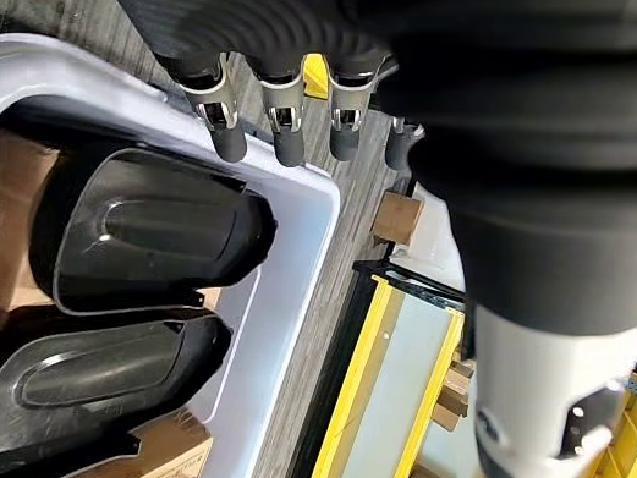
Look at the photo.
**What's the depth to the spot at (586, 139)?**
Its depth is about 48 mm.

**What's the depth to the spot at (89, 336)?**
Its depth is about 299 mm.

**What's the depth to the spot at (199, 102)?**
Its depth is about 146 mm.

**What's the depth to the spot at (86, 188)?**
Its depth is about 235 mm.

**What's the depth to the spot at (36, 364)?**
Its depth is about 272 mm.

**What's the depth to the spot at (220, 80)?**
Its depth is about 139 mm.

